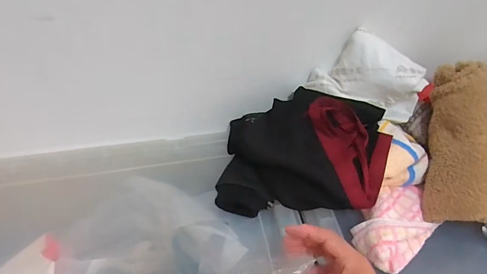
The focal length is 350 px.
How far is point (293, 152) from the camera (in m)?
0.51
